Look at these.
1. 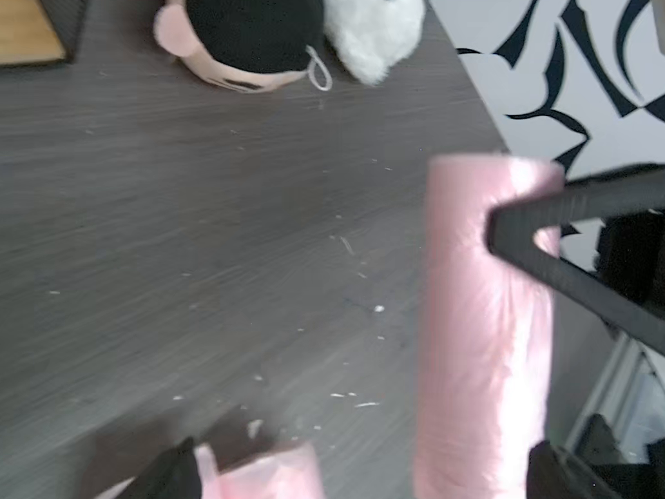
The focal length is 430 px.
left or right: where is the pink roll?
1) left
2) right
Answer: 2
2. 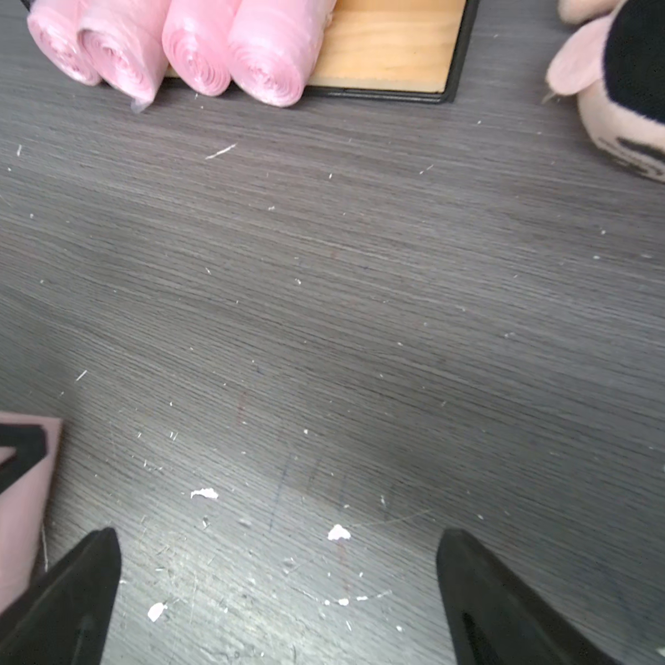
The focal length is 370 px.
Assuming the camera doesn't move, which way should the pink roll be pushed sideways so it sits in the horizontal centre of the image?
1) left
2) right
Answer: 2
